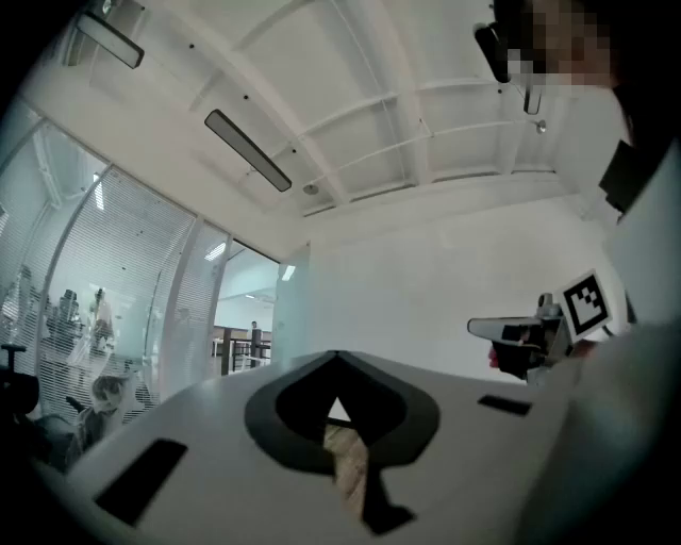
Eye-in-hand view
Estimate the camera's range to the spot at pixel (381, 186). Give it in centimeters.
262.8cm.
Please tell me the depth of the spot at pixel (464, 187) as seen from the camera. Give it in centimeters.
192.1cm.
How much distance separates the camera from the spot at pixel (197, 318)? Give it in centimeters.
127.5cm.
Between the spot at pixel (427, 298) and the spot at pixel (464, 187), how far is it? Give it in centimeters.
186.3cm.
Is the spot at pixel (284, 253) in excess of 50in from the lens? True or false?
True.
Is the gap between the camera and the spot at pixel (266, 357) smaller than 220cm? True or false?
False.
